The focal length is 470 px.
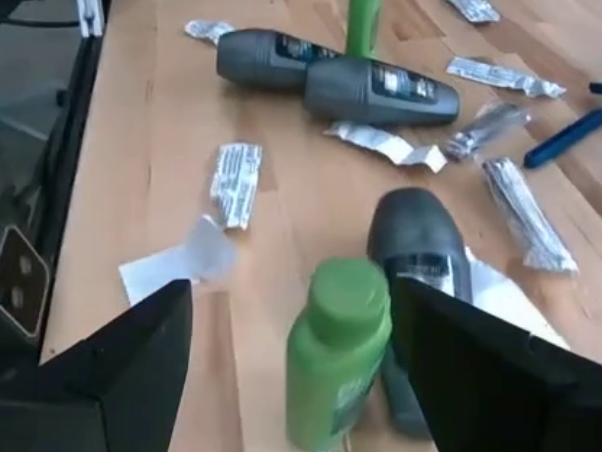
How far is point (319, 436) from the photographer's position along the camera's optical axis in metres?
0.179

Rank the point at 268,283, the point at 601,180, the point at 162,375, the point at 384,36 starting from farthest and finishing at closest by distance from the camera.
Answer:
1. the point at 384,36
2. the point at 601,180
3. the point at 268,283
4. the point at 162,375

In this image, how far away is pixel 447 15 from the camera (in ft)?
1.508

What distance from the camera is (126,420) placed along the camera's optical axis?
0.063 meters

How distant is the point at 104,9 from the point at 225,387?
43.2 cm

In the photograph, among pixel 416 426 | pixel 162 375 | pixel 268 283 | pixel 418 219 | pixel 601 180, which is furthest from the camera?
pixel 601 180

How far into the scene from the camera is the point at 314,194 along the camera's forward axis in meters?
0.294

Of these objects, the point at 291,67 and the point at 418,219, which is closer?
the point at 418,219

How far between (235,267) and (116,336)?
7.21 inches

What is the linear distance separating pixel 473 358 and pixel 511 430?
0.011 meters

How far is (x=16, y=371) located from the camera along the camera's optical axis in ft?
0.679

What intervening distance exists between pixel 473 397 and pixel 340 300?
5.7 centimetres

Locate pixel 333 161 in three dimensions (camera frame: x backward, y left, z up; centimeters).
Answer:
(-31.5, -2.1, 4.3)

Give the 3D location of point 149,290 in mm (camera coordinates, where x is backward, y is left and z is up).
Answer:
(-240, 80, -34)

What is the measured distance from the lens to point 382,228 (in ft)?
0.738

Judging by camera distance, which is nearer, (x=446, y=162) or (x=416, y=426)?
(x=416, y=426)

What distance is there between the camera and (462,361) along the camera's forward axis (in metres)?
0.080

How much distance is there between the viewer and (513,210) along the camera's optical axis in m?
0.278

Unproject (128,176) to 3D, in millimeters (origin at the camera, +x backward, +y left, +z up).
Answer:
(-300, 115, 33)

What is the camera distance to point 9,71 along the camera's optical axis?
1.805 meters

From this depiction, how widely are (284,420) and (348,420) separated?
37mm

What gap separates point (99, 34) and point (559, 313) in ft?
1.431
